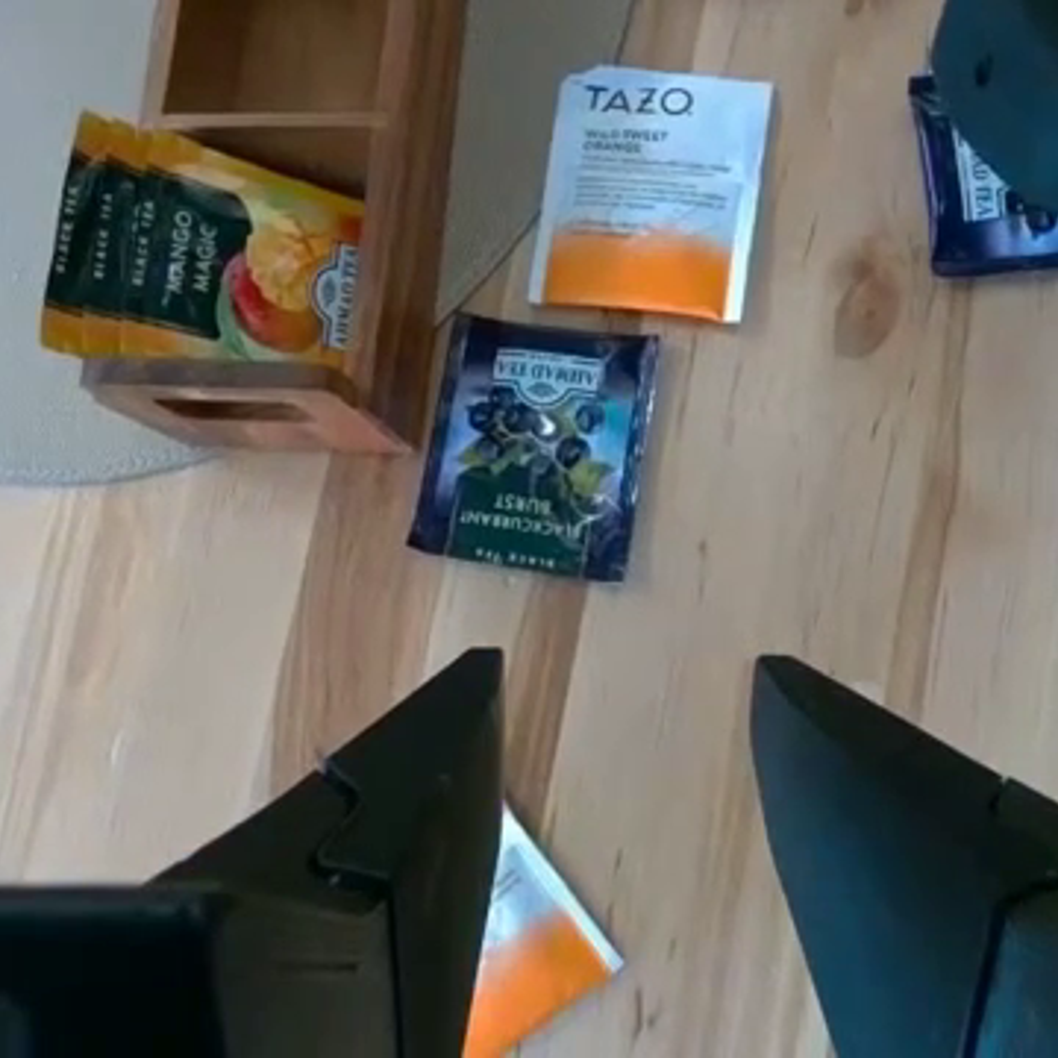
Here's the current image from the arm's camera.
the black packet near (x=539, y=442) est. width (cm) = 6
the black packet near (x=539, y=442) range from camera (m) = 0.29
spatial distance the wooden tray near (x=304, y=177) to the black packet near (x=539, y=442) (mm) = 102
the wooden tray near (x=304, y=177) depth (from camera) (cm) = 27
